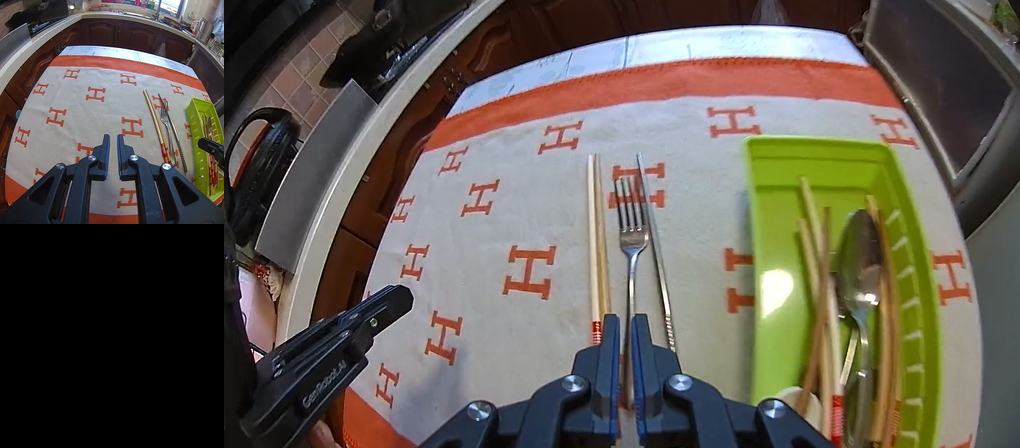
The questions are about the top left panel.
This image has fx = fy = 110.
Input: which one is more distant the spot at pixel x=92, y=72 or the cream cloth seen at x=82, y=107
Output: The spot at pixel x=92, y=72
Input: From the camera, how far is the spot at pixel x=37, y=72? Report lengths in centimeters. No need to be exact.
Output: 36 cm
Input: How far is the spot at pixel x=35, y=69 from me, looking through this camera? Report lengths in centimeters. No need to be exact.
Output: 33 cm
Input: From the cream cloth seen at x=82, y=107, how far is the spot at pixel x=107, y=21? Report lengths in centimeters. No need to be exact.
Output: 82 cm
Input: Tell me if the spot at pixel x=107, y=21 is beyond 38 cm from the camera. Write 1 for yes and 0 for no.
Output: 1
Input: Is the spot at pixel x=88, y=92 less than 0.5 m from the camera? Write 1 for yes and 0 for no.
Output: 1
